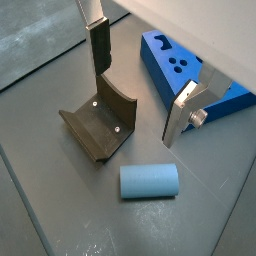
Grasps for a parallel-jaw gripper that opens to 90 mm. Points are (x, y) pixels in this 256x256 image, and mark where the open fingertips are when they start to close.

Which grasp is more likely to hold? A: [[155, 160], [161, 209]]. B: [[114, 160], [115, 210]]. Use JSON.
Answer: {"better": "A", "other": "slips"}

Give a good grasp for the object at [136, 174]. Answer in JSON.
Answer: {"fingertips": [[146, 163], [150, 206]]}

